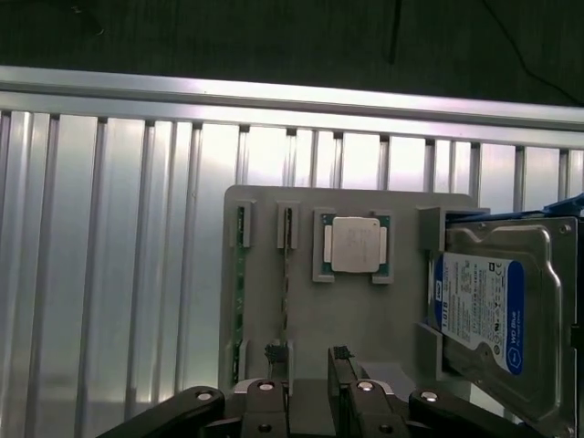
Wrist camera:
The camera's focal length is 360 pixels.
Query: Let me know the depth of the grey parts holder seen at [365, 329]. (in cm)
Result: 29.2cm.
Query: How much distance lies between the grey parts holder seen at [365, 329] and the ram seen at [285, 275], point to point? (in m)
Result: About 0.080m.
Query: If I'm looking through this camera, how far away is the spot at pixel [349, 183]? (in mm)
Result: 303mm or so.
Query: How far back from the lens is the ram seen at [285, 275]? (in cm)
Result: Somewhere near 28.7cm.
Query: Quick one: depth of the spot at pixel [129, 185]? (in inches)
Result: 11.8in.
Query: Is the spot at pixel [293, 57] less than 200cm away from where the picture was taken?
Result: yes
